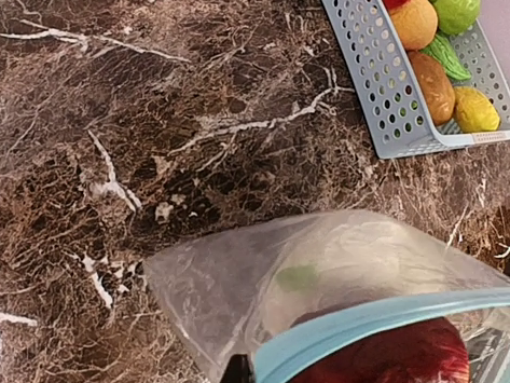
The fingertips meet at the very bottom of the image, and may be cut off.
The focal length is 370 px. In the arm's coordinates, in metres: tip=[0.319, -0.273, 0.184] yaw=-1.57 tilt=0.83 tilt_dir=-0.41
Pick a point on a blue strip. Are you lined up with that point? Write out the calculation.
Blue strip: pixel (396, 316)
Spot straight below the gripper: (157, 322)
Gap right in the picture ≈ 0.033 m
Gap up in the picture ≈ 0.012 m
Picture right, in the arm's axes = (cos(yaw), sin(yaw)) = (cos(-1.57), sin(-1.57)) = (0.001, -1.000)
Picture up, in the arm's axes = (-sin(yaw), cos(yaw)) = (1.000, 0.001)
Move = gap right · picture right + gap up · picture up = 0.033 · (0.001, -1.000) + 0.012 · (1.000, 0.001) = (0.012, -0.033) m
Goal = tip + move = (0.319, -0.273) + (0.012, -0.033) = (0.331, -0.306) m
Length of the move = √(0.012² + (-0.033)²) = 0.035 m
Lined up (within 0.02 m)? 0.035 ≥ 0.02, so no
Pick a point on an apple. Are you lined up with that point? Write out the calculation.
Apple: pixel (390, 375)
Spot straight below the gripper: (157, 322)
Gap right in the picture ≈ 0.057 m
Gap up in the picture ≈ -0.013 m
Picture right, in the arm's axes = (cos(yaw), sin(yaw)) = (cos(-1.57), sin(-1.57)) = (0.001, -1.000)
Picture up, in the arm's axes = (-sin(yaw), cos(yaw)) = (1.000, 0.001)
Move = gap right · picture right + gap up · picture up = 0.057 · (0.001, -1.000) + (-0.013) · (1.000, 0.001) = (-0.013, -0.057) m
Goal = tip + move = (0.319, -0.273) + (-0.013, -0.057) = (0.306, -0.330) m
Length of the move = √((-0.013)² + (-0.057)²) = 0.058 m
Lined up (within 0.02 m)? 0.058 ≥ 0.02, so no
